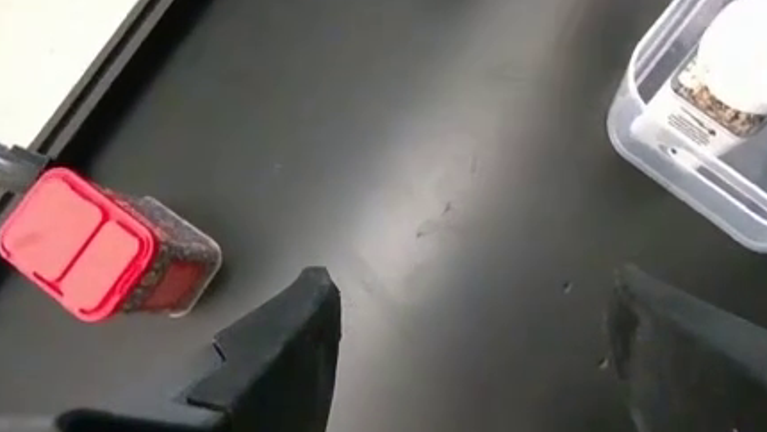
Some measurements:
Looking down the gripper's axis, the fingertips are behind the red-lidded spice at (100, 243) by 146 millimeters.
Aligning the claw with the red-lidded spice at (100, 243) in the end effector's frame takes 158 millimeters to the left and 56 millimeters down.
